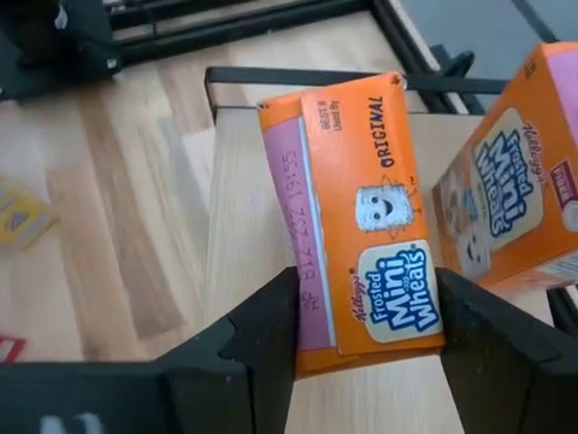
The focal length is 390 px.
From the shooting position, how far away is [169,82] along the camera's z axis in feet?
1.439

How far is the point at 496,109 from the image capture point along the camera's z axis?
157 mm

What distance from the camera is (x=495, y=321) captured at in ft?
0.227

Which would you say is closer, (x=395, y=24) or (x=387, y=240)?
(x=387, y=240)

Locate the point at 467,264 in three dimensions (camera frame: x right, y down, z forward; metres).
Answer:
(0.091, 0.024, 0.190)

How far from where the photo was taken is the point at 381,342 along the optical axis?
0.275 ft

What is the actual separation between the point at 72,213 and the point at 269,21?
29.7 cm

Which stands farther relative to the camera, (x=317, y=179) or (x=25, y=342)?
(x=25, y=342)

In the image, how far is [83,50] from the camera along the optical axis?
419 millimetres

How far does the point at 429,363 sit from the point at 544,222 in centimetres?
10.3

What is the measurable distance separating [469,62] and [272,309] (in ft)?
1.503

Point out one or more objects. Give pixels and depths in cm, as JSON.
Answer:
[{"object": "orange box", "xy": [354, 223], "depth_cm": 8.7}]

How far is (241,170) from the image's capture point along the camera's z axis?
0.781ft

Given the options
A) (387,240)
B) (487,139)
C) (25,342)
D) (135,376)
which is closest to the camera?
(135,376)

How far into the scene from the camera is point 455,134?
249 millimetres

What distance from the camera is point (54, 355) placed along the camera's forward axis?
33.8 centimetres

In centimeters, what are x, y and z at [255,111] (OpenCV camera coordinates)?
(-2.0, -6.7, 25.3)

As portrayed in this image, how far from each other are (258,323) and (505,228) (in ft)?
0.415
